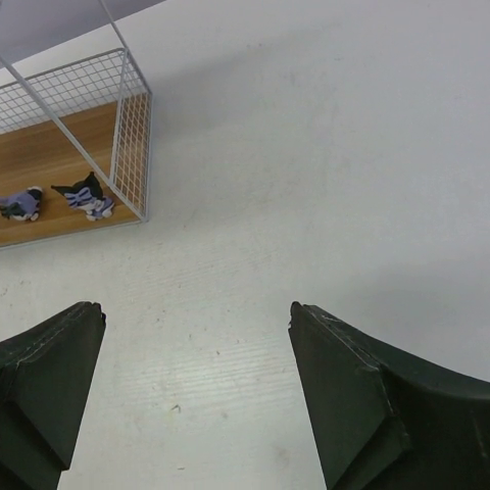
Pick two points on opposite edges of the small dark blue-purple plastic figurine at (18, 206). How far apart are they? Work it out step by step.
True span ≈ 4.6 cm
Endpoints: (0, 212), (40, 201)
Span in the image = √((40 - 0)² + (212 - 201)²) = 41 px
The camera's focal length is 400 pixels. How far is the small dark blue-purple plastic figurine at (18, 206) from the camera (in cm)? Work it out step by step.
Depth = focal length · true span / span in the image = 400 · 4.6 / 41 = 44.9 cm
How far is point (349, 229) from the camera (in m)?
0.38
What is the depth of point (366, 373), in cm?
8.6
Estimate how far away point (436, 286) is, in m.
0.33
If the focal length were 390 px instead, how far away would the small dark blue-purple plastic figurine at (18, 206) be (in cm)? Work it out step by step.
Depth = focal length · true span / span in the image = 390 · 4.6 / 41 = 43.8 cm
